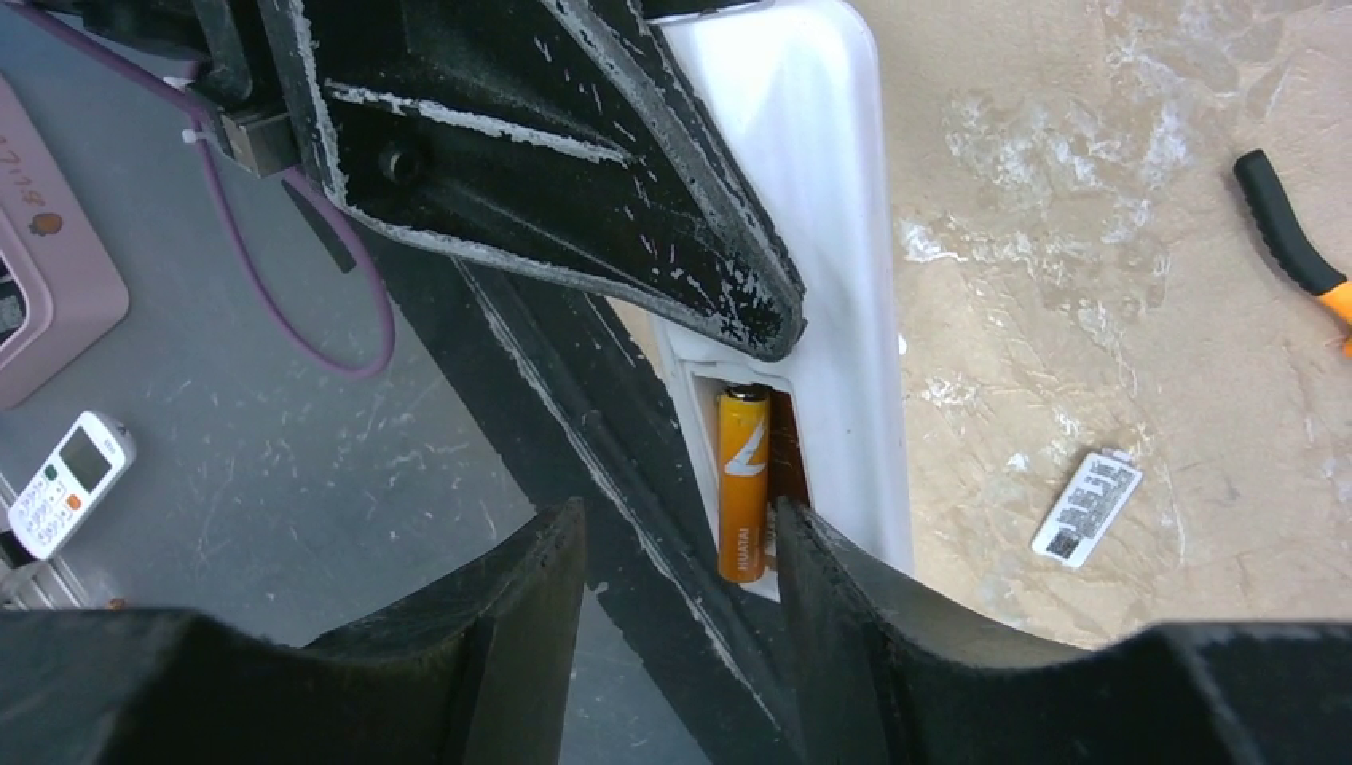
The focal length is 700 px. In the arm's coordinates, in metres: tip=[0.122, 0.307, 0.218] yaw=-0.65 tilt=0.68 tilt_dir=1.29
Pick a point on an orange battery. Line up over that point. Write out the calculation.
Orange battery: at (743, 402)
Spot straight below the gripper: (801, 372)
Offset right in the image ≈ 0.016 m, after correcting for the viewing angle (in raw pixels, the point is left of the landing spot)
Offset up in the image ≈ 0.027 m, after correcting for the viewing angle (in raw pixels, the point is below the landing spot)
Image right, in the arm's axes = (cos(yaw), sin(yaw)) = (cos(-0.65), sin(-0.65)) = (0.796, -0.605)
Image up, in the arm's axes = (-sin(yaw), cos(yaw)) = (0.605, 0.796)
Move = offset right × image right + offset up × image up = 0.016 × (0.796, -0.605) + 0.027 × (0.605, 0.796) = (0.029, 0.012) m
Target = tip + move = (0.122, 0.307) + (0.029, 0.012) = (0.151, 0.319) m
Length of the move = √(0.029² + 0.012²) = 0.031 m
Lined up before moving (within 0.02 m)? 0.031 ≥ 0.02, so no
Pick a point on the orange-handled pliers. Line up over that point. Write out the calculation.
Orange-handled pliers: at (1293, 262)
Spot straight below the gripper: (801, 372)
Offset right in the image ≈ 0.188 m
Offset up in the image ≈ 0.053 m
Image right, in the arm's axes = (cos(yaw), sin(yaw)) = (cos(-0.65), sin(-0.65)) = (0.796, -0.605)
Image up, in the arm's axes = (-sin(yaw), cos(yaw)) = (0.605, 0.796)
Move = offset right × image right + offset up × image up = 0.188 × (0.796, -0.605) + 0.053 × (0.605, 0.796) = (0.182, -0.072) m
Target = tip + move = (0.122, 0.307) + (0.182, -0.072) = (0.304, 0.235) m
Length of the move = √(0.182² + (-0.072)²) = 0.196 m
Lined up before moving (within 0.02 m)? 0.196 ≥ 0.02, so no
